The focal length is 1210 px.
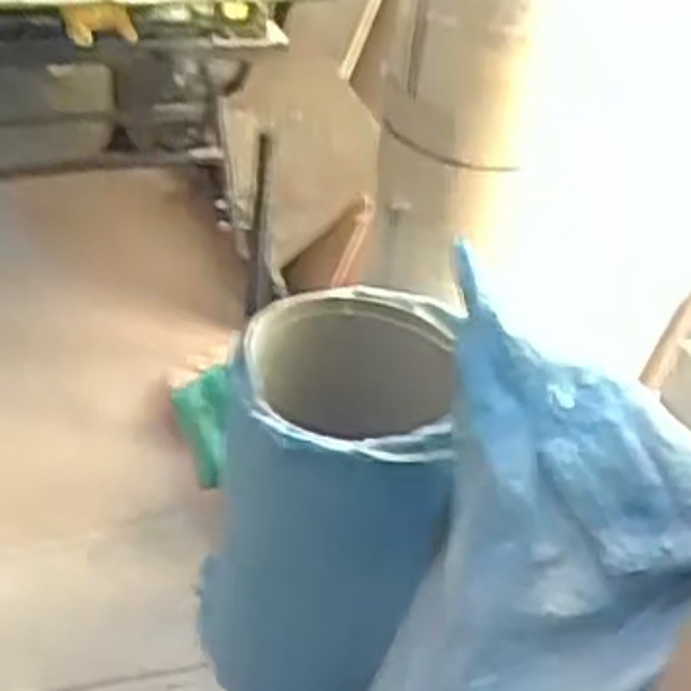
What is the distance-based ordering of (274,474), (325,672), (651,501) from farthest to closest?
(325,672) > (274,474) > (651,501)

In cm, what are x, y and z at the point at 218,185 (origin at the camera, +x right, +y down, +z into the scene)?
(-22.8, -28.5, 219.7)

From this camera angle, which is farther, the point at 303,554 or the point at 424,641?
the point at 303,554

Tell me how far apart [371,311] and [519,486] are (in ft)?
1.230

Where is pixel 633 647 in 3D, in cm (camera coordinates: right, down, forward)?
(27.7, 29.0, 113.9)

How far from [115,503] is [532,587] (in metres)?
0.862

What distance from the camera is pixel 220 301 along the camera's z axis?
2.622 meters

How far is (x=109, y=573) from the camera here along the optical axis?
1.695 m

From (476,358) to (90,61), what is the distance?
3.001 feet

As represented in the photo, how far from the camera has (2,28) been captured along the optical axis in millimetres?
1650

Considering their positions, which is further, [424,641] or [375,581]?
[375,581]

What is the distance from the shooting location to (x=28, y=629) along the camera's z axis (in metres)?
1.647

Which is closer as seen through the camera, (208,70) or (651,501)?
(651,501)

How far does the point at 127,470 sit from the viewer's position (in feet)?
6.034

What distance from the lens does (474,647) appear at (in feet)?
3.834

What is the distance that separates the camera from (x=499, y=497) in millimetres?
1168

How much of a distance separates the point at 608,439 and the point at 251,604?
0.555m

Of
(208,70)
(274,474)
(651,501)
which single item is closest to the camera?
(651,501)

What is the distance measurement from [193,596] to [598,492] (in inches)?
29.74

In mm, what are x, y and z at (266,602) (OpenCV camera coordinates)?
(-98, 321, 1486)

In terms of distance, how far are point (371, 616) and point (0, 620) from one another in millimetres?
540

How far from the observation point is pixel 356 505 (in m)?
1.339

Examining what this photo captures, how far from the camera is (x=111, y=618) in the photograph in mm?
1671
